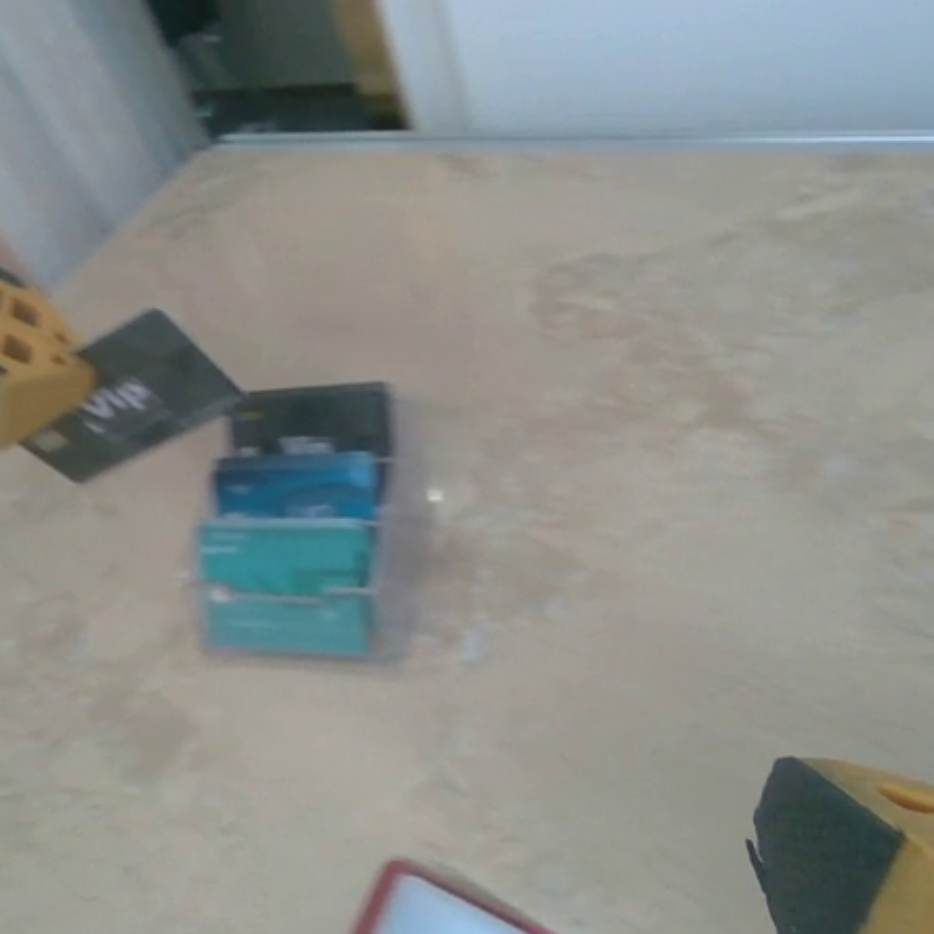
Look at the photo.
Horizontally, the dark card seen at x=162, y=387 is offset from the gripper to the left.
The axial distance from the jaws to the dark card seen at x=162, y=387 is 0.21 m.
